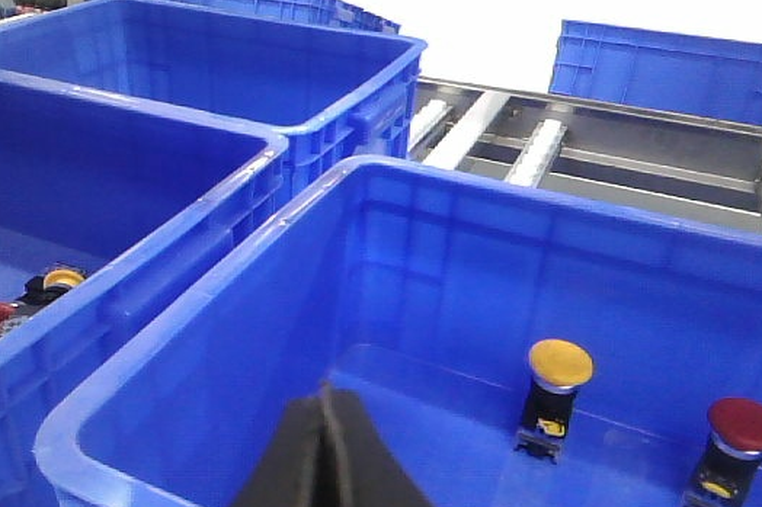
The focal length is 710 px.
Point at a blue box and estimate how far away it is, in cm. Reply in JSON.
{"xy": [124, 53], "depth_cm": 92.8}
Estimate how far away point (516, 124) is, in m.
1.115
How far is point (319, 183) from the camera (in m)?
0.465
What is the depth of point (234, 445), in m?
0.413
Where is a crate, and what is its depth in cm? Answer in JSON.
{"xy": [10, 179], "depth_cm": 66.9}
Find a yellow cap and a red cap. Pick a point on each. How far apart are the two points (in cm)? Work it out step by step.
Yellow cap: at (563, 363), depth ≈ 44.3 cm
Red cap: at (743, 423), depth ≈ 40.5 cm
Difference across the image ≈ 9.1 cm
Depth difference = 44.3 - 40.5 = 3.8 cm
Total distance = √(difference across the image² + depth difference²) = √(9.1² + 3.8²) = 9.9 cm
